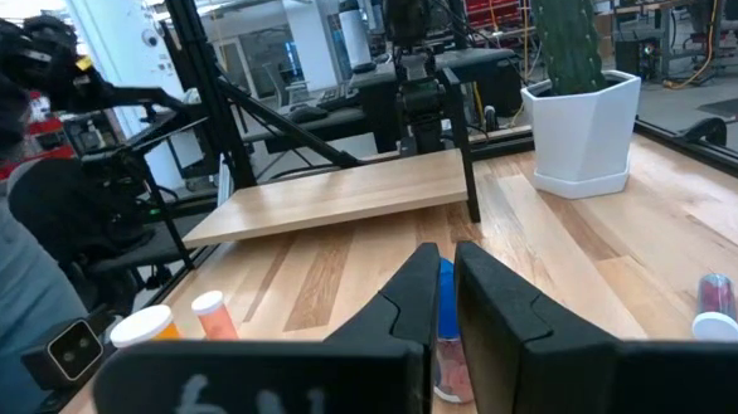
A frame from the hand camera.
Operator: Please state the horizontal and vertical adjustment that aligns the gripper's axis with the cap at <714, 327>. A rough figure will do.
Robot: right 0.20 meters, down 0.13 meters
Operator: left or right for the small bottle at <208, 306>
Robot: left
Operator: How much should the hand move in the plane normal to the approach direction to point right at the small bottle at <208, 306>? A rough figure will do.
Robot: left 0.19 meters, down 0.17 meters
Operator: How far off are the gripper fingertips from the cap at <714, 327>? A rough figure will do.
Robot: 0.28 meters
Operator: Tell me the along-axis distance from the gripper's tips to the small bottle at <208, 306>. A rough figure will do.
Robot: 0.21 meters
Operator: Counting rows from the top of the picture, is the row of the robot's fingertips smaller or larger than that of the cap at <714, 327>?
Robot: smaller
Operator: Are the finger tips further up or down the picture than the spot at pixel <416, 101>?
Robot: down
